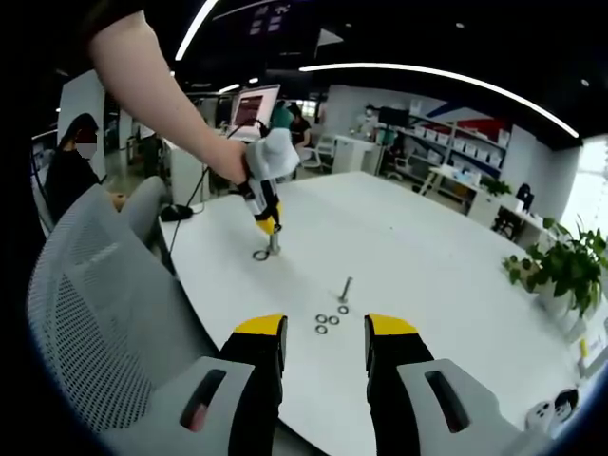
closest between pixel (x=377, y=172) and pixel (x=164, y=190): Pixel (x=164, y=190)
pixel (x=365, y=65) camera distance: 323 centimetres
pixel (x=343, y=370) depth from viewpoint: 23 centimetres
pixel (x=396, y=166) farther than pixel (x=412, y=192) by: 317 centimetres
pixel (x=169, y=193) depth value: 85 centimetres
